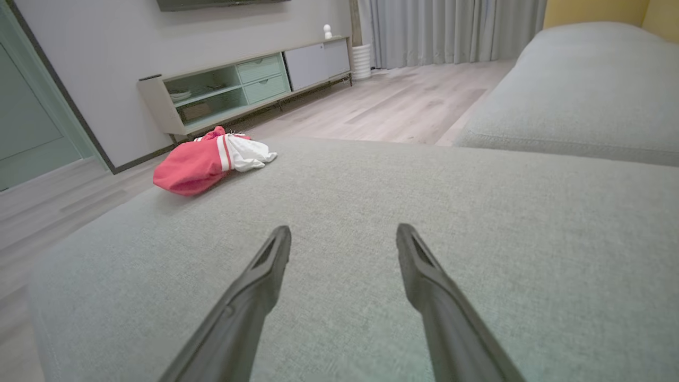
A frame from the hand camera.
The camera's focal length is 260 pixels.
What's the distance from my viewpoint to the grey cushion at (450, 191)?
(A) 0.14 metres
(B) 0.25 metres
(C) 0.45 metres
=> B
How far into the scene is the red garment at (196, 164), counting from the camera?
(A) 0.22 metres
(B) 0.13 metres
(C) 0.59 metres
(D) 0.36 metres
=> D
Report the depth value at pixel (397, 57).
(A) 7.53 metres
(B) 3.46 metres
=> B
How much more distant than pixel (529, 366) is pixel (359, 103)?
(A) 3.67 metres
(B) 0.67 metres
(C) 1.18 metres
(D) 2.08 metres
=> D
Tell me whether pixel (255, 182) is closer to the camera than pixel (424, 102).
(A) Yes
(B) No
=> A
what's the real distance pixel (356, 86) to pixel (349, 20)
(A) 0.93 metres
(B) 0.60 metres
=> A
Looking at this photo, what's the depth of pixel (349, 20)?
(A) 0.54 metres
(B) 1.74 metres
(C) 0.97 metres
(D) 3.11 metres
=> D
